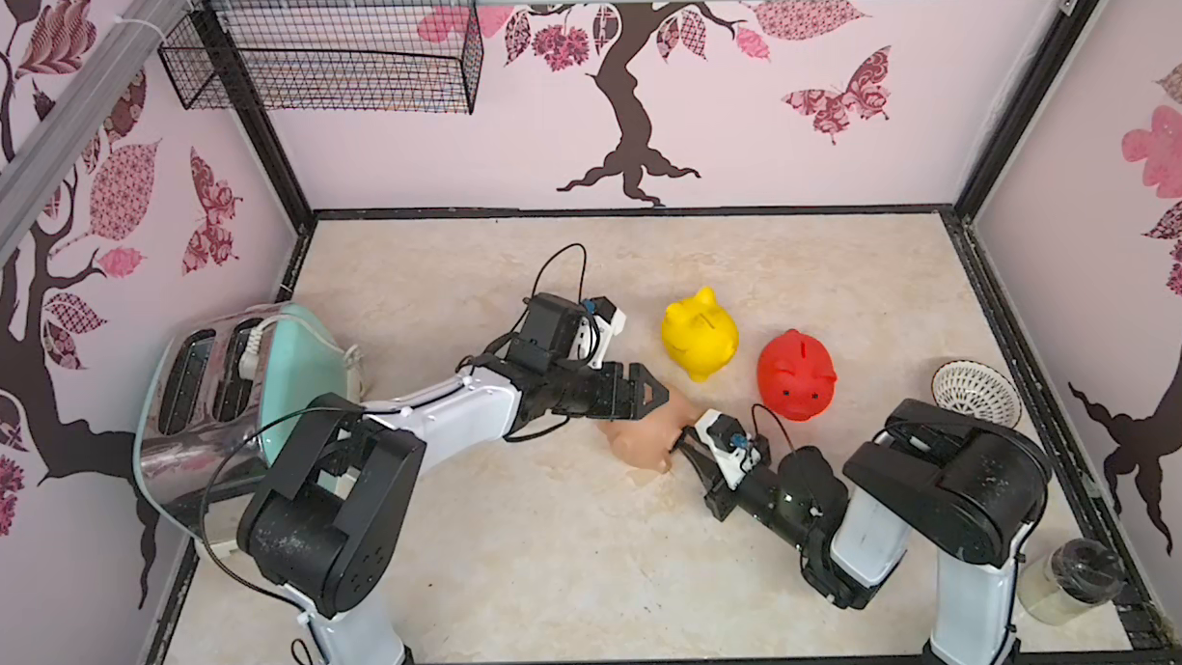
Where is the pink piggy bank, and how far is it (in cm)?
(647, 440), 86.3 cm
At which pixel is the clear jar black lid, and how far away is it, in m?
(1081, 574), 0.741 m
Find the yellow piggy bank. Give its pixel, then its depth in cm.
(700, 336), 97.6 cm
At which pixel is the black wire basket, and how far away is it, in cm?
(219, 55), 98.9 cm
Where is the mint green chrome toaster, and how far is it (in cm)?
(222, 391), 79.8 cm
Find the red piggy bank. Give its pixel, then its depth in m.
(795, 374), 0.917 m
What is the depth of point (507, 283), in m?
1.139
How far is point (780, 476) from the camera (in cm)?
73.1
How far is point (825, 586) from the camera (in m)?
0.727
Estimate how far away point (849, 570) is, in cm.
70.0
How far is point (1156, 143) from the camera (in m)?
0.861
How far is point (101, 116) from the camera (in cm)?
73.0
